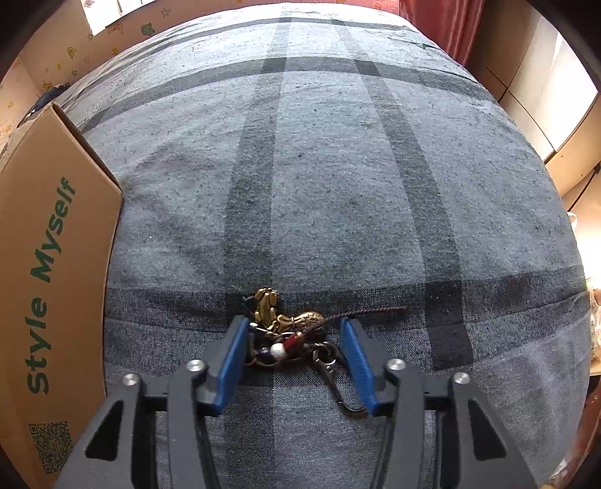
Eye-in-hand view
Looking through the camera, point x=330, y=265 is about 12.4 cm away.
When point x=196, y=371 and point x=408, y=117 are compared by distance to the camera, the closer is point x=196, y=371.
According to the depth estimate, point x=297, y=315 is 11.8 cm from the camera.
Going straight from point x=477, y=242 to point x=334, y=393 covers 13.5 cm.
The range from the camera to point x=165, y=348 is 11.2 cm.
